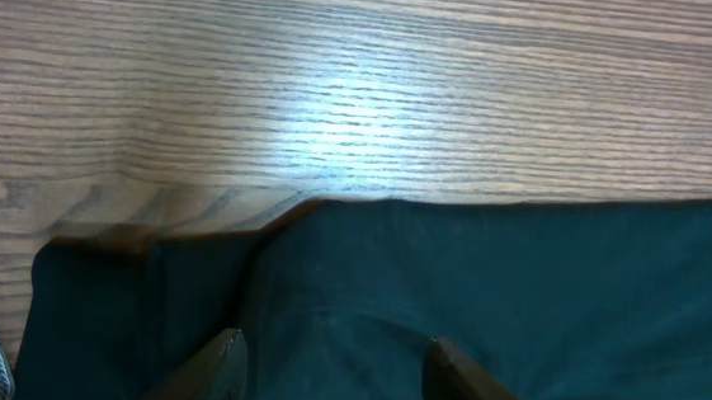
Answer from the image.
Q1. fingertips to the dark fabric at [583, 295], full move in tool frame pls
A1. right by 14.5 centimetres; down by 8.2 centimetres; forward by 12.4 centimetres

